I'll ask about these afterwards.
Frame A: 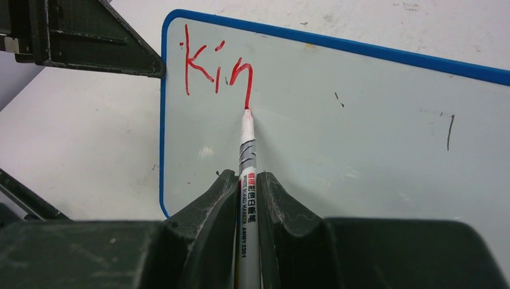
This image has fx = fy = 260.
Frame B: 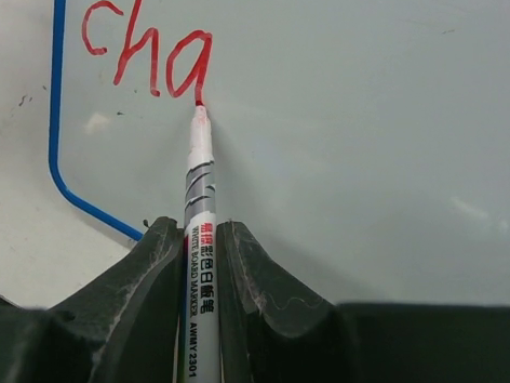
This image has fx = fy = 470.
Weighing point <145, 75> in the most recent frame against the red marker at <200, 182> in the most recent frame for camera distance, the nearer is the red marker at <200, 182> in the most recent frame.
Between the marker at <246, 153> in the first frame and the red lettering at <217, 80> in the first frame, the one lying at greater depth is the red lettering.
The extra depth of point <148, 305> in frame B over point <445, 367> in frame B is 0.047 meters.
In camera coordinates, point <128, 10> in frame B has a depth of 0.184 meters.
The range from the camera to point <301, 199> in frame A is 0.187 meters.
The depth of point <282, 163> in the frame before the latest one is 0.187 meters.
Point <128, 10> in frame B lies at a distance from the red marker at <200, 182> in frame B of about 0.084 meters.
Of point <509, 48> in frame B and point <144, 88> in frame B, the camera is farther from point <144, 88> in frame B.
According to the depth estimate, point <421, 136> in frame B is 0.158 meters from the camera.
